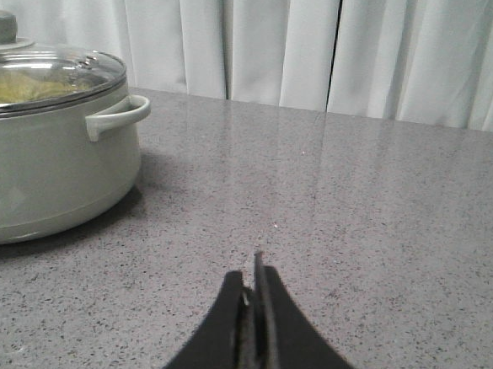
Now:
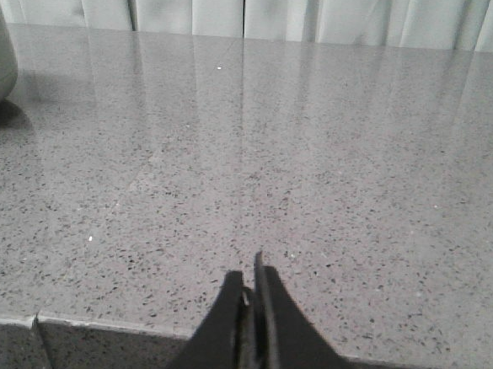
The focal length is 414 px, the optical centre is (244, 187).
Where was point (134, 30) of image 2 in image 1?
[227, 99]
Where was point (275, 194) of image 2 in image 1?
[351, 316]
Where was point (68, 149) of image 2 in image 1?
[180, 245]
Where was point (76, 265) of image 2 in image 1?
out of view
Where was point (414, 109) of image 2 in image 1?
[490, 220]
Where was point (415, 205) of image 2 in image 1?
[480, 346]
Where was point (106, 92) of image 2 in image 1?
[207, 178]
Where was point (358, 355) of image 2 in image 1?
out of view
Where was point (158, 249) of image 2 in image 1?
hidden
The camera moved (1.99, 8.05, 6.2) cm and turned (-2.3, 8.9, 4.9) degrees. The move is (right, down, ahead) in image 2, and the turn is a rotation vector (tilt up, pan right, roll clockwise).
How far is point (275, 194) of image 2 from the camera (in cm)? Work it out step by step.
Same point in image 1: (351, 316)
Lens distortion: small
Without the rotation = (351, 316) rotated by (2.3, -8.9, -4.9) degrees = (293, 288)
Shift in y = 288 - 194 = 94 px
Pixels from centre = 288 - 187 = 101 px
Depth = (focal length * move down - pixels from centre * move ahead) / shift = (414 * 8.05 - 101 * 6.2) / 94 = (3332.7 - 626.2) / 94 = 2706.5 / 94 = 28.8 cm
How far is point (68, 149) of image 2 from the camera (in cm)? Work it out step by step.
Same point in image 1: (180, 245)
Lens distortion: small
Without the rotation = (180, 245) rotated by (2.3, -8.9, -4.9) degrees = (117, 238)
Shift in y = 238 - 149 = 89 px
Pixels from centre = 238 - 187 = 51 px
Depth = (focal length * move down - pixels from centre * move ahead) / shift = (414 * 8.05 - 51 * 6.2) / 89 = (3332.7 - 316.2) / 89 = 3016.5 / 89 = 33.9 cm
